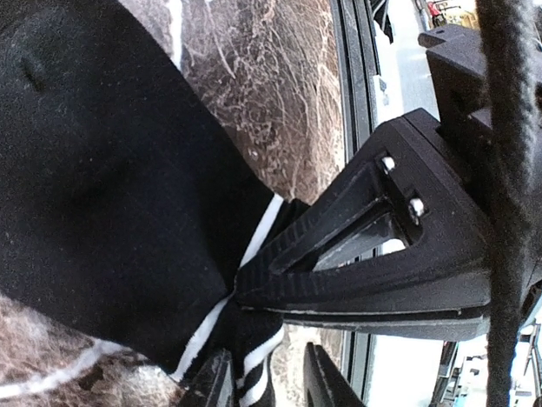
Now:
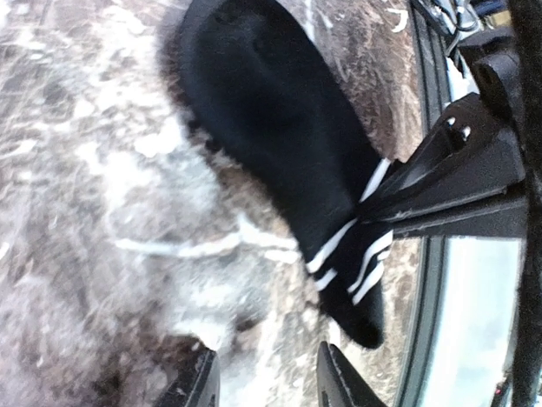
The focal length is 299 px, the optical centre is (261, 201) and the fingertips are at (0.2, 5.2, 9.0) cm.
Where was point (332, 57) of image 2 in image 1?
[211, 45]
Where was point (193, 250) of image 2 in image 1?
[45, 381]
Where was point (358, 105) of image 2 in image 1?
[252, 108]
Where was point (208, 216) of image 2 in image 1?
[48, 338]
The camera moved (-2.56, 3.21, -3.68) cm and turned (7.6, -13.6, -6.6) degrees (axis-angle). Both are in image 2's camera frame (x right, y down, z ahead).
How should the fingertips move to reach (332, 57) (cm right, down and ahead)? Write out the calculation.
Match in image 1: (211, 45)
Lens distortion: too large to triangulate
Depth ≈ 14.3 cm
Right of the camera ≈ 3.8 cm
Down from the camera ≈ -7.6 cm
From the fingertips = (right, down, depth) − fingertips = (3.8, -7.6, 14.3) − (0.2, 5.2, 9.0) = (3.6, -12.8, 5.3) cm
Is that point where the fingertips would close? no
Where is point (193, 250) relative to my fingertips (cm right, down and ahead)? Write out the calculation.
Match in image 1: (45, 381)
Lens distortion: too large to triangulate
Depth ≈ 9.6 cm
Right of the camera = (x − centre x) × depth / focal length = (193 − 261) × 9.6 / 299 = -2.2 cm
Down from the camera = (y − centre y) × depth / focal length = (250 − 201) × 9.6 / 299 = 1.6 cm
From the fingertips = (right, down, depth) − fingertips = (-2.2, 1.6, 9.6) − (0.2, 5.2, 9.0) = (-2.4, -3.6, 0.6) cm
Is that point where the fingertips would close? no
